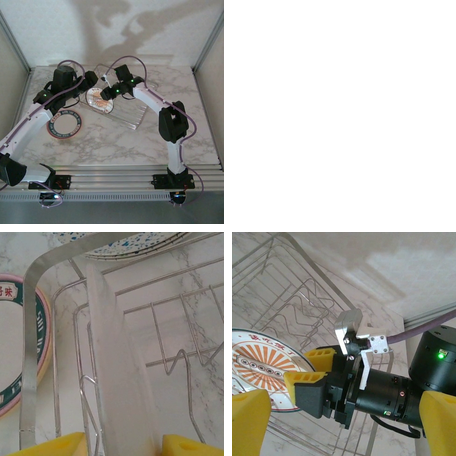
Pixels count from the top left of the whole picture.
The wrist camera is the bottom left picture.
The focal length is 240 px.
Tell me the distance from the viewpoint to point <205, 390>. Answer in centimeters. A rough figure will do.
~22 cm
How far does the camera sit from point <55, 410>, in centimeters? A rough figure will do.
~26 cm
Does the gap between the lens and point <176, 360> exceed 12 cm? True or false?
true
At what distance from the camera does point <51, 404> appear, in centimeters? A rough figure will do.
~27 cm
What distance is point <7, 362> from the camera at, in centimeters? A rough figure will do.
~30 cm
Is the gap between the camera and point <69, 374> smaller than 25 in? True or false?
true
